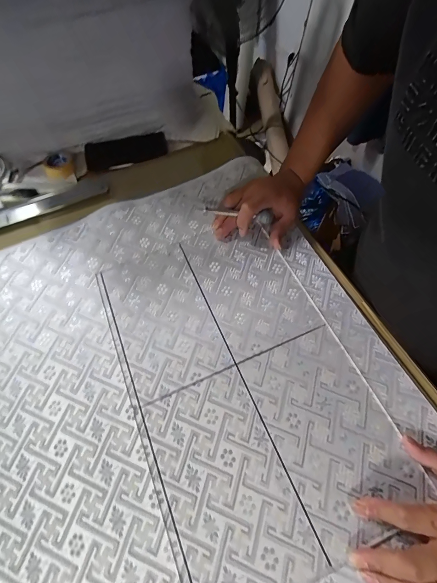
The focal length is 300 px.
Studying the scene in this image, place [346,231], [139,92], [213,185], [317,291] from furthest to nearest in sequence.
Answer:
[346,231] > [139,92] > [213,185] > [317,291]

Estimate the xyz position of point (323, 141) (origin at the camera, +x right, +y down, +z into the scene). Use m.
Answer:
(0.157, -0.224, 0.448)

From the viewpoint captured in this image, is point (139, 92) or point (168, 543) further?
point (139, 92)

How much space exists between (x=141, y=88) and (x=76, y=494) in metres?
0.674

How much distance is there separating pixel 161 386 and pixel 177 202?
308 millimetres

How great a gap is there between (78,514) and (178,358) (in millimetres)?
186

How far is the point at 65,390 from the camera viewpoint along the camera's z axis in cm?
36.6

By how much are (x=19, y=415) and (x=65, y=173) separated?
43.7 cm

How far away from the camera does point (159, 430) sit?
1.120ft

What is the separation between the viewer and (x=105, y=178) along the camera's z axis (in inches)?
21.94

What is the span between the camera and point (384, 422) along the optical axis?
1.122ft

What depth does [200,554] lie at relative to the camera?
288 millimetres

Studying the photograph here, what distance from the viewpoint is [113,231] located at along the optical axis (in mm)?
477

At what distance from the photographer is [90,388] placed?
36.8 centimetres

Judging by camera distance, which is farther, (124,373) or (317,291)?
(317,291)

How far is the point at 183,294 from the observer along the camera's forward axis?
426 millimetres

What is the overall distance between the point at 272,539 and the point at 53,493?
230 mm

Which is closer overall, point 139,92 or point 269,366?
point 269,366

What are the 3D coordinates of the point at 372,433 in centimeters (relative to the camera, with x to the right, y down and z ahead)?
(17.2, 15.9, 33.5)

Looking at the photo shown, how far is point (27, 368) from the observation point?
38.0 centimetres

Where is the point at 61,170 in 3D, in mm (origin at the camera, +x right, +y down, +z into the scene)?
(-299, -231, 570)

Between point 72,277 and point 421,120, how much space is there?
0.444m

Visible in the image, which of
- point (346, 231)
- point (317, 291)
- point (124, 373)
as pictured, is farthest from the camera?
point (346, 231)
